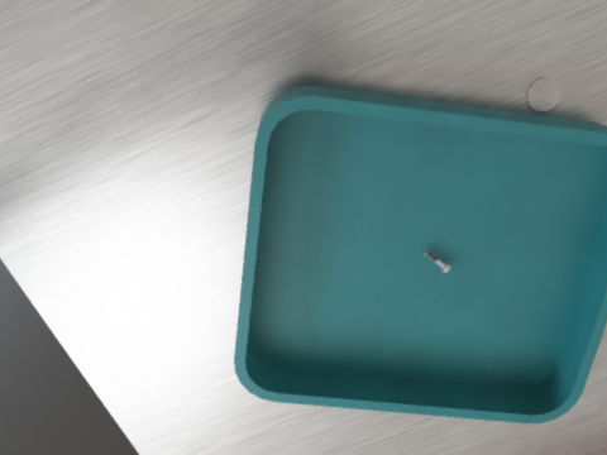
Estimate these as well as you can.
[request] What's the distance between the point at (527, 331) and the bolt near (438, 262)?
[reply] 9.9cm
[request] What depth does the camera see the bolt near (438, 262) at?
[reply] 44.9cm
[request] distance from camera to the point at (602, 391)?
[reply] 50.4cm
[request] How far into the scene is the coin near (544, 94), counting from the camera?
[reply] 41.0cm
